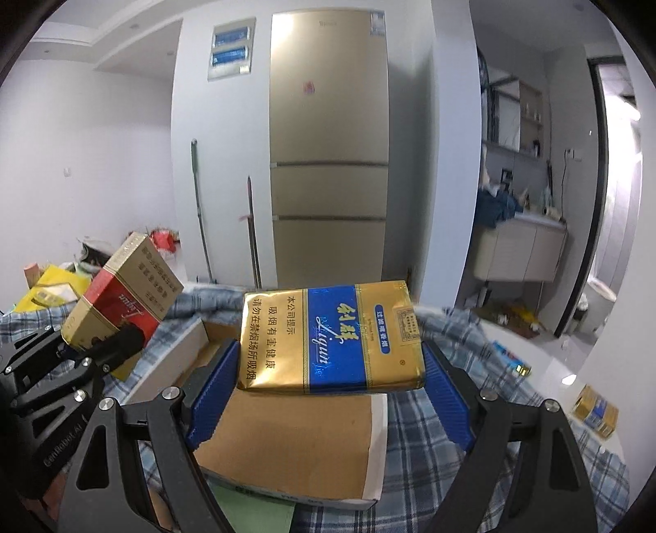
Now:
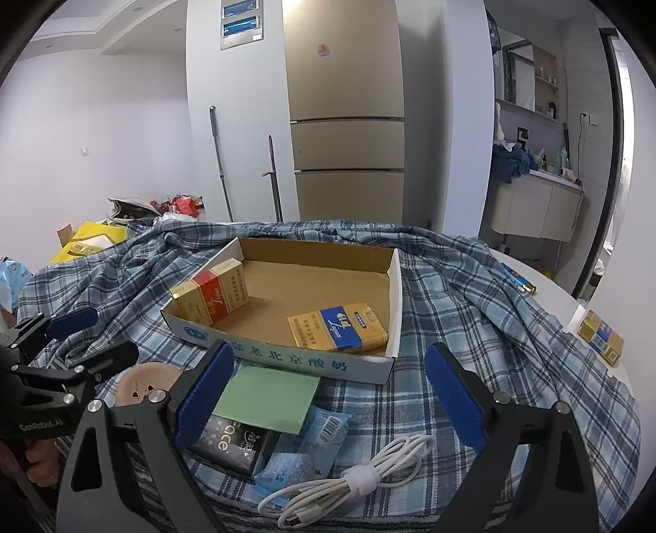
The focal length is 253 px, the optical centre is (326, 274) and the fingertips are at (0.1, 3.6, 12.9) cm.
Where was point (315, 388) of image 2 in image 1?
[291, 517]
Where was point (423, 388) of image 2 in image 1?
[407, 509]
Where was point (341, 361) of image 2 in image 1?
[317, 501]
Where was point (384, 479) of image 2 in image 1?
out of view
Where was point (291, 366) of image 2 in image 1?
[263, 493]
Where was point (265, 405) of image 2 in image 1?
out of view
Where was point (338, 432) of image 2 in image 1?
out of view
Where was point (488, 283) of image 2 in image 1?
[483, 380]
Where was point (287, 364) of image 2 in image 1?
[258, 492]
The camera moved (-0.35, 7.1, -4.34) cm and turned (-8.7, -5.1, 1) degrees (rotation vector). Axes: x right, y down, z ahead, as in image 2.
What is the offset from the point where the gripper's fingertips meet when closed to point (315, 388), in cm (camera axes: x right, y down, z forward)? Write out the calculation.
Same point in image 1: (291, 517)
Lens distortion: too large to triangulate
Estimated depth ≈ 18.3 cm
Right of the camera ≈ -0.9 cm
Down from the camera ≈ 8.9 cm
Offset = (right, down, depth) − fingertips = (-0.9, 8.9, 18.3) − (0.1, 3.6, 12.9) = (-1.0, 5.3, 5.4) cm
Would closing now pinch that exact spot? no
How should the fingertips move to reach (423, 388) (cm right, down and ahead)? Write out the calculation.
Same point in image 1: (407, 509)
Lens distortion: too large to triangulate
Estimated depth ≈ 19.5 cm
Right of the camera ≈ 8.6 cm
Down from the camera ≈ 10.2 cm
Offset = (right, down, depth) − fingertips = (8.6, 10.2, 19.5) − (0.1, 3.6, 12.9) = (8.5, 6.6, 6.6) cm
Would closing now pinch that exact spot? no
